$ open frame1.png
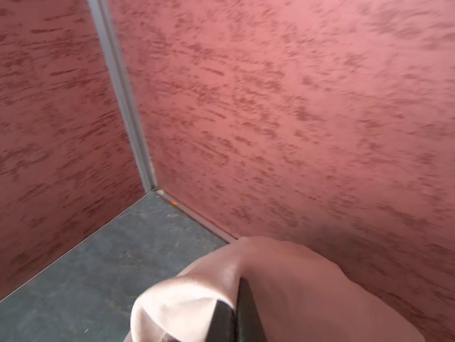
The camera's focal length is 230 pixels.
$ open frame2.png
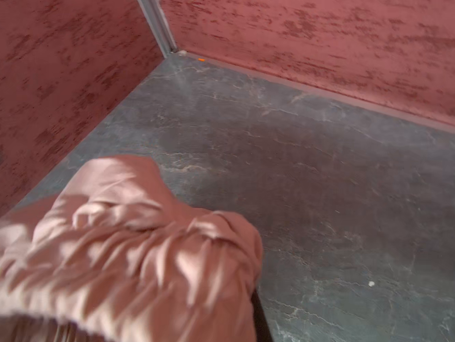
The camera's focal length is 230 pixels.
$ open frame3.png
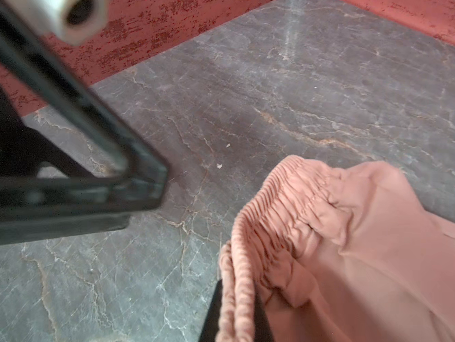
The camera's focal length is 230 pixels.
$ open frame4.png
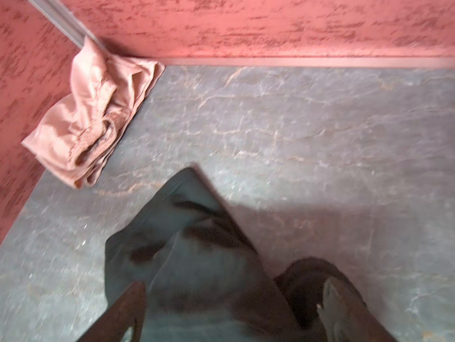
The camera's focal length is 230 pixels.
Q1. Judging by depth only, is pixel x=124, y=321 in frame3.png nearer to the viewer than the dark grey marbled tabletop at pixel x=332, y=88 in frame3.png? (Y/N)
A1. Y

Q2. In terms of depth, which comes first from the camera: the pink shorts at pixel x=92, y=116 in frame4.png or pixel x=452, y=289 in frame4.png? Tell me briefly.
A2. Pixel x=452, y=289 in frame4.png is nearer the lens.

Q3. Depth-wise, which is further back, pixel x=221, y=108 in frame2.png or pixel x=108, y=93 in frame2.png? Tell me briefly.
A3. Looks like pixel x=108, y=93 in frame2.png.

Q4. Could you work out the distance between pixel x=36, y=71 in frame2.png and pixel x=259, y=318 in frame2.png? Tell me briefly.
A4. roughly 659 millimetres

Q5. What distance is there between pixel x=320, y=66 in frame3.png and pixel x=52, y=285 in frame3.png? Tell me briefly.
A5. That's roughly 406 millimetres.

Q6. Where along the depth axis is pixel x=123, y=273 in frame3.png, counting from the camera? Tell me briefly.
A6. Pixel x=123, y=273 in frame3.png sits about 215 millimetres away.

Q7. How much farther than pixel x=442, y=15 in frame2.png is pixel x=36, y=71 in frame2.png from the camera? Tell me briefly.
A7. 205 millimetres.

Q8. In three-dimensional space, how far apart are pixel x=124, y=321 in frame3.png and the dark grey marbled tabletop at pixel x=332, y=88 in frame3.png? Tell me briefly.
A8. Close to 342 millimetres.

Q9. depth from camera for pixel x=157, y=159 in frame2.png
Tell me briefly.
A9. Maybe 503 millimetres.

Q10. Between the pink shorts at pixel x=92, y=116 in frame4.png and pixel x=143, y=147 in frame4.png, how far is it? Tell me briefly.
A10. About 153 millimetres apart.

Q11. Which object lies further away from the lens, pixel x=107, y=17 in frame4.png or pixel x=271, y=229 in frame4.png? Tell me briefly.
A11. Pixel x=107, y=17 in frame4.png is farther.

